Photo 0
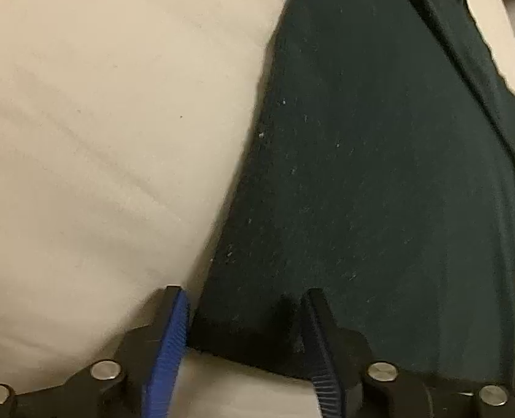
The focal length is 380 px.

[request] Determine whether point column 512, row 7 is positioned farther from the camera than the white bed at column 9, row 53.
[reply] yes
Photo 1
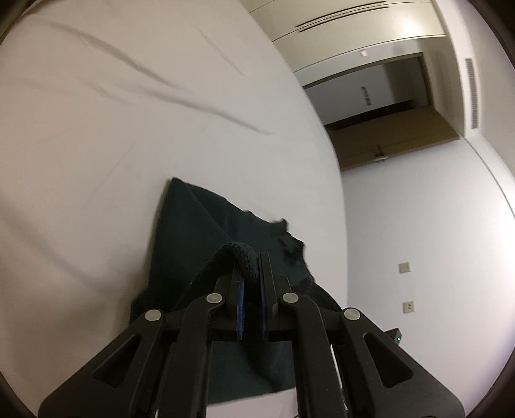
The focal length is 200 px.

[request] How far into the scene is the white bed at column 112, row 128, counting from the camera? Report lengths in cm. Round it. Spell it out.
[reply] twenty centimetres
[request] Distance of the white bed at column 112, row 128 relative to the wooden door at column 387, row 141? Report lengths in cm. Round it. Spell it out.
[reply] two hundred ninety-two centimetres
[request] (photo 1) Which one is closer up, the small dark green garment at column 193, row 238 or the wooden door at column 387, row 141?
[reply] the small dark green garment
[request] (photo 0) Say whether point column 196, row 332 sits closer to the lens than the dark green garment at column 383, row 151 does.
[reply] yes
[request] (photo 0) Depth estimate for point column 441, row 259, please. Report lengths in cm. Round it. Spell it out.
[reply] twenty-eight centimetres
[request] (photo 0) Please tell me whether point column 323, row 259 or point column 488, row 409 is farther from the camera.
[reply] point column 323, row 259
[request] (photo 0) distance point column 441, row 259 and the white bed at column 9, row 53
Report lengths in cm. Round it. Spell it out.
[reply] thirty-one centimetres
